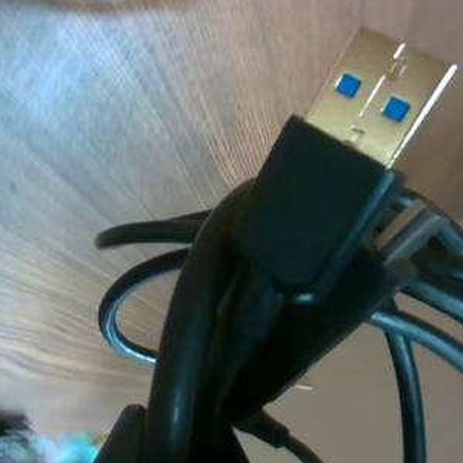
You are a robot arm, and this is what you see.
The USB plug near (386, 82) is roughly 1.9 cm across.
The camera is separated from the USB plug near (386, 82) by 9.3 cm.
